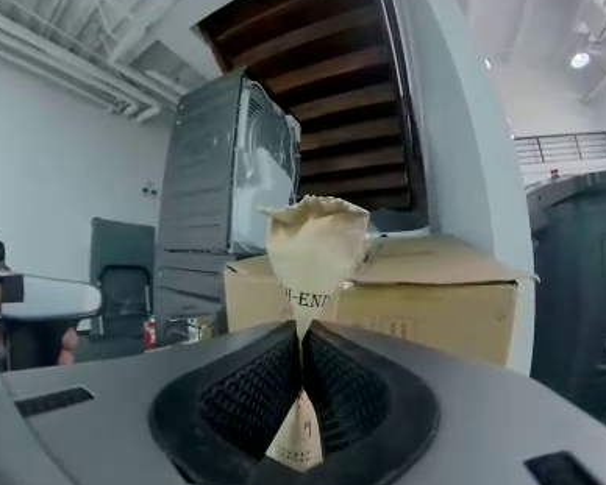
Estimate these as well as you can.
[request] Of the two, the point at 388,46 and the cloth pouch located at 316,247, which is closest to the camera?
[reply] the cloth pouch located at 316,247
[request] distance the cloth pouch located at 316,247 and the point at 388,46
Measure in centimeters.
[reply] around 167.1 cm
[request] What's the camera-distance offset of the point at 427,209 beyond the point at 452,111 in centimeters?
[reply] around 133.1 cm
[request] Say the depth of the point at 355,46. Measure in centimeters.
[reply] around 123.2 cm
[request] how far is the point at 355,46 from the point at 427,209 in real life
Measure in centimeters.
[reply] around 148.9 cm
